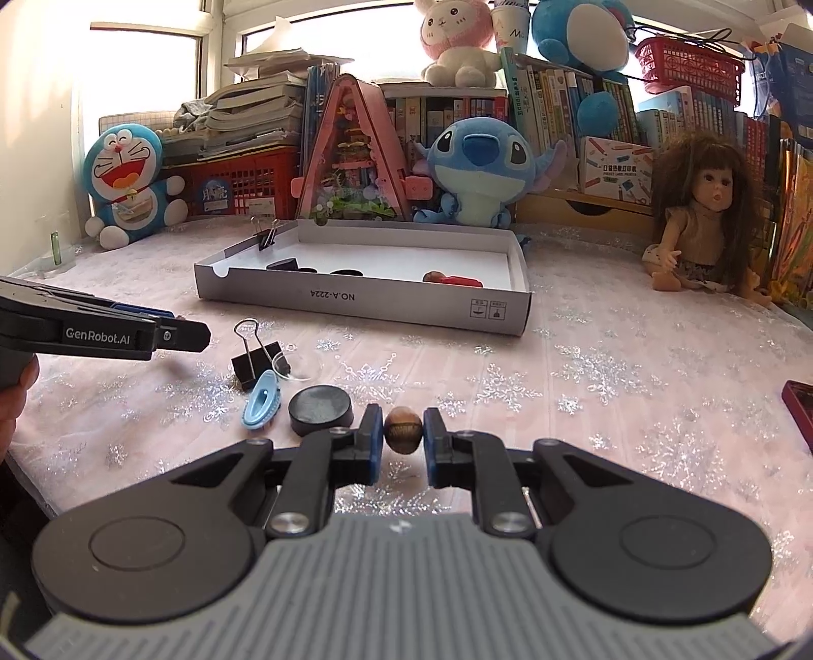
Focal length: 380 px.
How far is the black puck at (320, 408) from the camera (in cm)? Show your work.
Physical size ≈ 3.3 cm
Endpoints: (289, 415), (351, 402)
Apparent size = √((351 - 289)² + (415 - 402)²) = 63 px
Distance from the camera = focal length · physical size / apparent size = 380 · 3.3 / 63 = 19.9 cm
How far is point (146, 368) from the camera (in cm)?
23.0
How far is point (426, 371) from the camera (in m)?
0.242
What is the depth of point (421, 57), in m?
0.663
